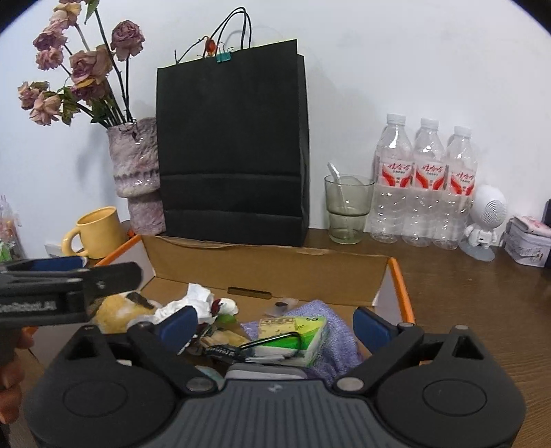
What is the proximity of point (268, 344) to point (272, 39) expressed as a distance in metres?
0.483

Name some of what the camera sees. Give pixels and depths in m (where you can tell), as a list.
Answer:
- glass (348, 207)
- tin (529, 246)
- carabiner strap (241, 350): 0.193 m
- purple cloth (331, 345): 0.211 m
- green tissue pack (309, 339): 0.195 m

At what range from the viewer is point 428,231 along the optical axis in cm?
41.0

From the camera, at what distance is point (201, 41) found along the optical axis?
36.0 cm

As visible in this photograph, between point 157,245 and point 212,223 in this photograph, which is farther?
point 212,223

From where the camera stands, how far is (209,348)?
19.7 cm

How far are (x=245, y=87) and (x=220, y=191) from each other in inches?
6.62

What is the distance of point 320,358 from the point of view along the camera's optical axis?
0.194 metres

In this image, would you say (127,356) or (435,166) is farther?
(435,166)

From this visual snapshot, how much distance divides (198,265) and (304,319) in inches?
6.52

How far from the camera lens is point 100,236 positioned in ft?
1.317

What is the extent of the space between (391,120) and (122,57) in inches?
17.83

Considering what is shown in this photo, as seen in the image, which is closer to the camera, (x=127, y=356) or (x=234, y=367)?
(x=127, y=356)

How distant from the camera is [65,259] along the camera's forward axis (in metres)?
0.179

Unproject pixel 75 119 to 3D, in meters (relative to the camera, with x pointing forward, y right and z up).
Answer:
(0.523, -0.614, 0.392)

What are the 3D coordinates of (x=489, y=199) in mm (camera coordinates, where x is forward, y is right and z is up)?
(329, 372, 86)

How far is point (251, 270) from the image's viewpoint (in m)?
0.304

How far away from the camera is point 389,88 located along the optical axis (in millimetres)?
351
